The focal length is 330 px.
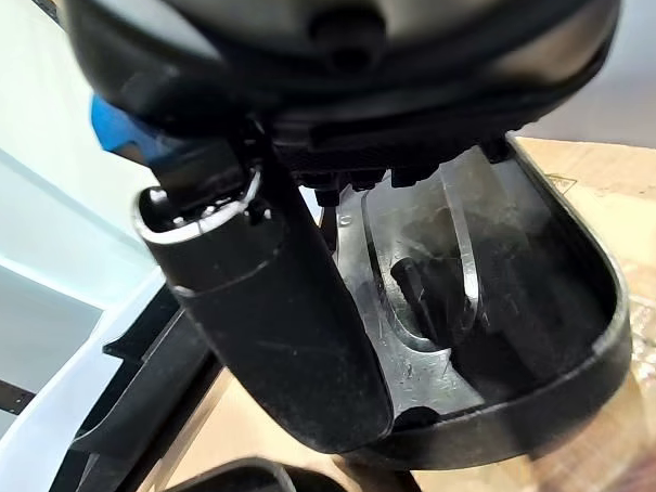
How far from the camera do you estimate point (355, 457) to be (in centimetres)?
10.7

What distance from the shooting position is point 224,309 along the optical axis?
0.06m

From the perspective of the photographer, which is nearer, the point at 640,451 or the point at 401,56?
the point at 401,56

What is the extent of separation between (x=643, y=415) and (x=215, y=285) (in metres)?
0.12

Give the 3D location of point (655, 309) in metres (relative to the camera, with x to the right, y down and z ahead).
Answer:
(0.104, 0.020, 0.103)

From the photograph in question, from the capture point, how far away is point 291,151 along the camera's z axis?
65 millimetres

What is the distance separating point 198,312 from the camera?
59mm

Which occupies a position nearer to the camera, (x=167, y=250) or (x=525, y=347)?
(x=167, y=250)

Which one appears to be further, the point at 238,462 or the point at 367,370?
the point at 238,462

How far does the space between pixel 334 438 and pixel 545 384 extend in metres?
0.05

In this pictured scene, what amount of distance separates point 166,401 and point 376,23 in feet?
0.81

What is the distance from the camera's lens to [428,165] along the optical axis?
7.5 cm

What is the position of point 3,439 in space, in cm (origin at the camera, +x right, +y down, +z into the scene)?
(-28.6, 17.0, 27.4)

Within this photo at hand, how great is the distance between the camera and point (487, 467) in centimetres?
10.3

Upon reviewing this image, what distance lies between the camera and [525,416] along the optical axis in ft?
0.27

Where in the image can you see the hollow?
[500,307]

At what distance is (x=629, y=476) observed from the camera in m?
0.08

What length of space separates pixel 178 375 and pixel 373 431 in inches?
7.29
